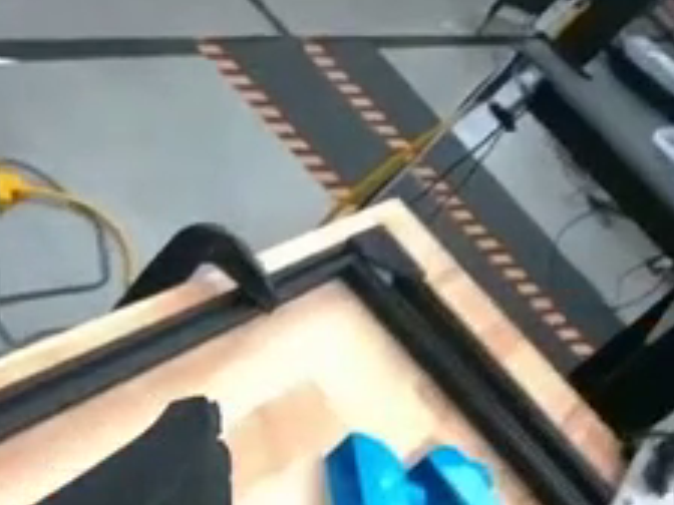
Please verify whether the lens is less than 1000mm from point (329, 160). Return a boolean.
False
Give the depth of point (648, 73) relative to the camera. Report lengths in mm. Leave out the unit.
1262
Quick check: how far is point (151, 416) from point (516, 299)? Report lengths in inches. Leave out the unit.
98.0
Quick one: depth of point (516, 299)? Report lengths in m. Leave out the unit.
2.957
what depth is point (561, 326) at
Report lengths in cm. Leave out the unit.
303.7
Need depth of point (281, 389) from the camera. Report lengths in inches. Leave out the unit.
25.4
